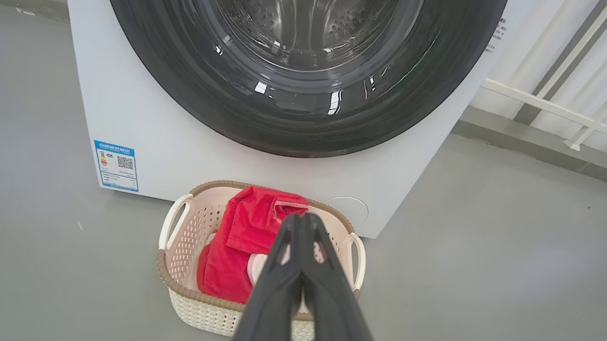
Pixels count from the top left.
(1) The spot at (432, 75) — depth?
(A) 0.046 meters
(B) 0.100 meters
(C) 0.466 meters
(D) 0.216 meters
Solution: (C)
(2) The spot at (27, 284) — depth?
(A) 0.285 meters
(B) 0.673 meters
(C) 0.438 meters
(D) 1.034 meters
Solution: (C)
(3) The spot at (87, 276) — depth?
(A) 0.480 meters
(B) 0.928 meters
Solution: (A)
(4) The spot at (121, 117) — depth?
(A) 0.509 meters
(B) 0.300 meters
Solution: (A)
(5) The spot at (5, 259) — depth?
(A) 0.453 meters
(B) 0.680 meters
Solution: (A)
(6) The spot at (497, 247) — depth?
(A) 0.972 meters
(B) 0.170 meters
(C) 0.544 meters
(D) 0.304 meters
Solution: (A)
